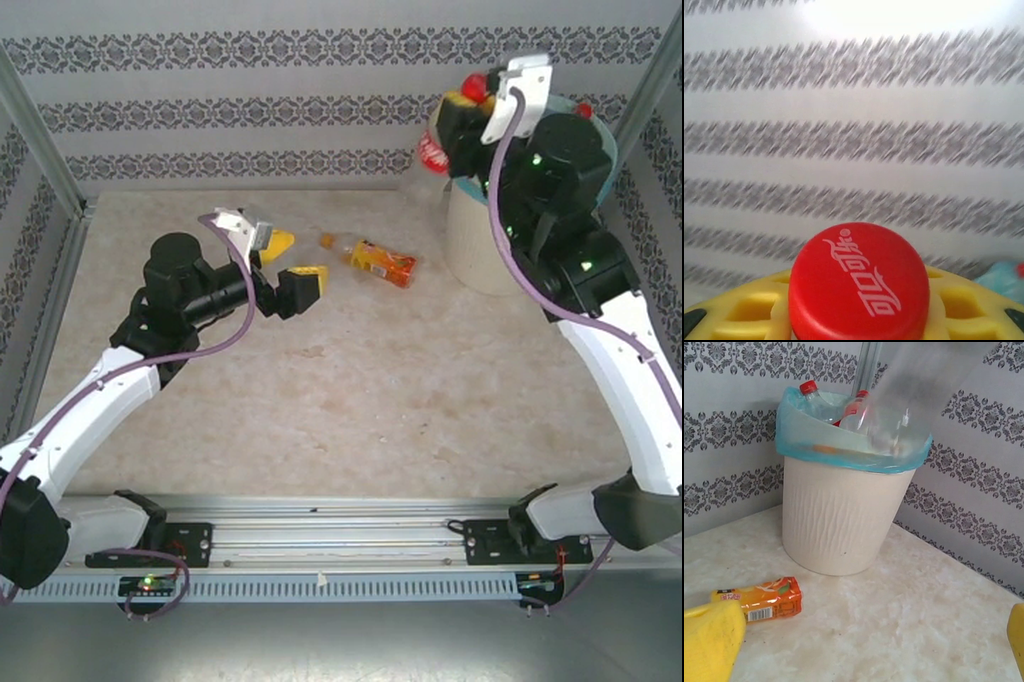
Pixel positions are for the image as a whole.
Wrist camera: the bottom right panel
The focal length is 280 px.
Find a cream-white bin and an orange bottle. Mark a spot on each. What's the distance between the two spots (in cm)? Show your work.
Cream-white bin: at (843, 519), depth ≈ 48.0 cm
Orange bottle: at (765, 598), depth ≈ 40.9 cm
Gap in the image plane ≈ 15.8 cm
Depth gap = 48.0 − 40.9 = 7.1 cm
Distance = √(gap in the image plane² + depth gap²) = √(15.8² + 7.1²) = 17.3 cm
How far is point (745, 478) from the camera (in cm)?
61.7
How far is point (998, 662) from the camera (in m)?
0.491
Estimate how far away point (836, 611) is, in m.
0.494
